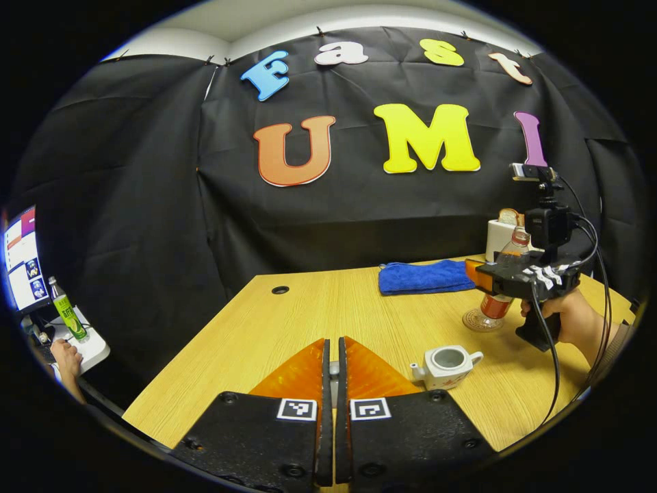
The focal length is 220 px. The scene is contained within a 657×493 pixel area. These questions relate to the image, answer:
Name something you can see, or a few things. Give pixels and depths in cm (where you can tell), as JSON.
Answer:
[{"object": "teapot", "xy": [447, 366]}, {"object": "green bottle", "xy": [66, 311]}, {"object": "coaster", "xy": [482, 320], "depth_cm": 32.4}, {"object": "screen", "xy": [24, 260]}, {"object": "blue cloth", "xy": [424, 277], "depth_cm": 53.0}]

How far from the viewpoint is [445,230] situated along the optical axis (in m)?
0.655

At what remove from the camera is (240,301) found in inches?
21.30

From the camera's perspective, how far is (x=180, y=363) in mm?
264

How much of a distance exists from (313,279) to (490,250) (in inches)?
23.97

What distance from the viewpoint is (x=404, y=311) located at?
0.436m

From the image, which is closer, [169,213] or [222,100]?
[169,213]

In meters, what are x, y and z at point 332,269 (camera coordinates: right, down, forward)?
(0.015, 0.091, 0.756)

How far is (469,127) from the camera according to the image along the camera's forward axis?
54.0 cm

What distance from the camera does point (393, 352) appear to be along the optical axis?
30.8 centimetres

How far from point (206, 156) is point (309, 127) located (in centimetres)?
43.4

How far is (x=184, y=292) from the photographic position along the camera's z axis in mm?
635

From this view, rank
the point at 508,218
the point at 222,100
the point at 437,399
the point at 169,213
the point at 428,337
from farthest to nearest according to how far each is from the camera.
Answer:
the point at 222,100 → the point at 169,213 → the point at 508,218 → the point at 428,337 → the point at 437,399

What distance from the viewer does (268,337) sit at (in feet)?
1.227

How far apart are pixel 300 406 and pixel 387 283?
50.5 centimetres

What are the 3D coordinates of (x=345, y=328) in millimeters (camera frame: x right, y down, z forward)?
(32, 183, 398)

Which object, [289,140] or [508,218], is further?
[289,140]

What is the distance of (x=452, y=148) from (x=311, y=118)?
1.700ft
